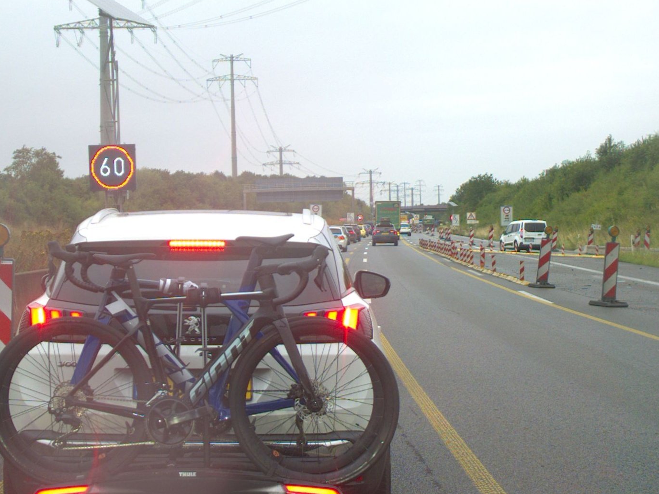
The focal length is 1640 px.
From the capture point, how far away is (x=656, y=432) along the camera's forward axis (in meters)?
12.1

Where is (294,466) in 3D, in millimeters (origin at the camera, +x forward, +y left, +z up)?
(6544, 140, -871)

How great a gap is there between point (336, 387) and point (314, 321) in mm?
359

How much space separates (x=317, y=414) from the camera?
6605 millimetres

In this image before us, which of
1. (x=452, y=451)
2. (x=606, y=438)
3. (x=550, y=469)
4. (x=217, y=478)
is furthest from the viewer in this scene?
(x=606, y=438)

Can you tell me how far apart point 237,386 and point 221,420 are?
0.32 m

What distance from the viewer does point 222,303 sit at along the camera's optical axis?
21.3 feet

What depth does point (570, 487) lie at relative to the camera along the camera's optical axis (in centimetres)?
961

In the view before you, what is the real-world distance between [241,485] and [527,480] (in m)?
3.80

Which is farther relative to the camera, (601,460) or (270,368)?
(601,460)

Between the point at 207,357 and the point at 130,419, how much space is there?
54 cm

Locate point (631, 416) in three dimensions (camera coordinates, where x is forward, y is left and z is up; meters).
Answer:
(12.98, -2.38, -1.33)

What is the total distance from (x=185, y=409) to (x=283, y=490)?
0.70m

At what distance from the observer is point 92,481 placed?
658cm

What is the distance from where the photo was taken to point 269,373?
22.1ft

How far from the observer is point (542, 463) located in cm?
1048

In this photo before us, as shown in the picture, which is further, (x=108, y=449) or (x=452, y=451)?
(x=452, y=451)

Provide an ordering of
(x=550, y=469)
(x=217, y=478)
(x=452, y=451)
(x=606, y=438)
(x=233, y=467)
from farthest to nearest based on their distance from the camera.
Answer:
(x=606, y=438) > (x=452, y=451) > (x=550, y=469) > (x=233, y=467) > (x=217, y=478)

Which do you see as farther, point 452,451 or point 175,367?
point 452,451

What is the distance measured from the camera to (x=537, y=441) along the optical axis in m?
11.6

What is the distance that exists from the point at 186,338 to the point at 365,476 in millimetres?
949

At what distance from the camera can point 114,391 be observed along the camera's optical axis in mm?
7025

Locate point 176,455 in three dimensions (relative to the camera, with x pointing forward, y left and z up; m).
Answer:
(6.44, 0.60, -0.82)
